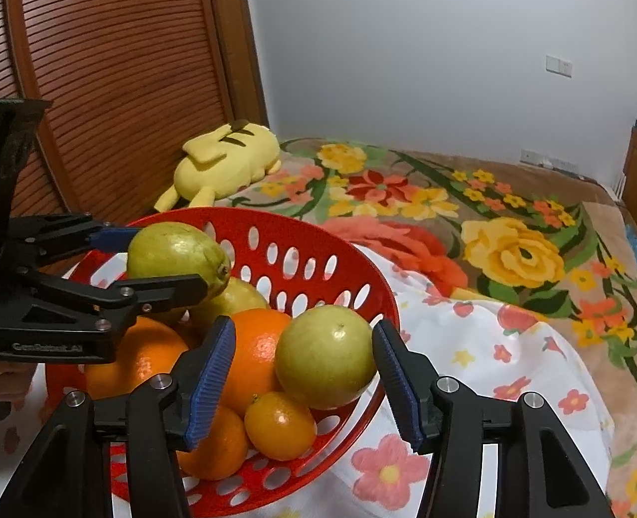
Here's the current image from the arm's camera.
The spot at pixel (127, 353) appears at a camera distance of 14 centimetres.
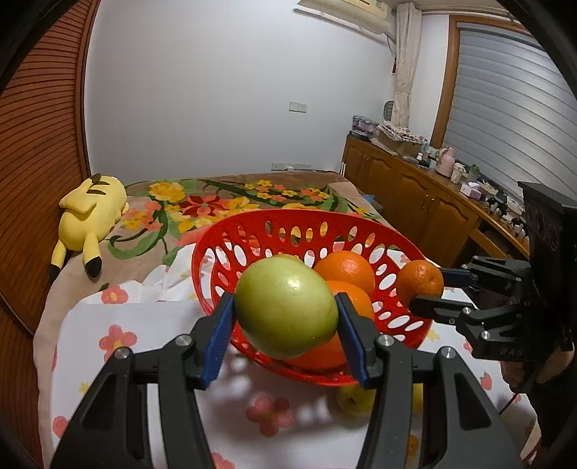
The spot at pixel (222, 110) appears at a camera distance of 160 centimetres.
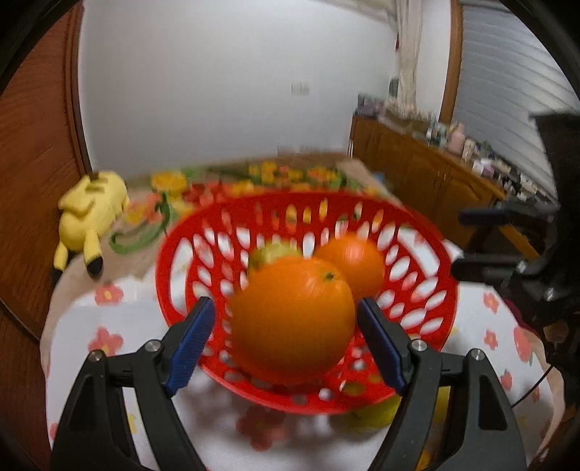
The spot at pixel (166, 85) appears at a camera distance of 125 centimetres.
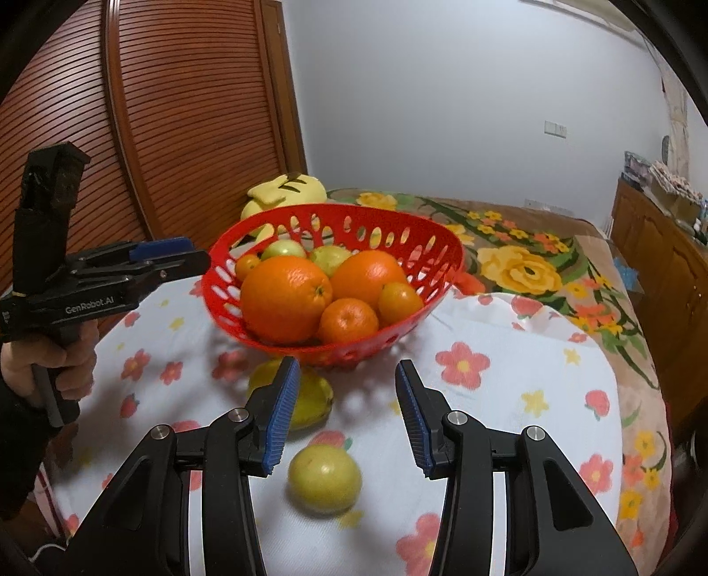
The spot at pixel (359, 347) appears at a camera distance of 17 centimetres.
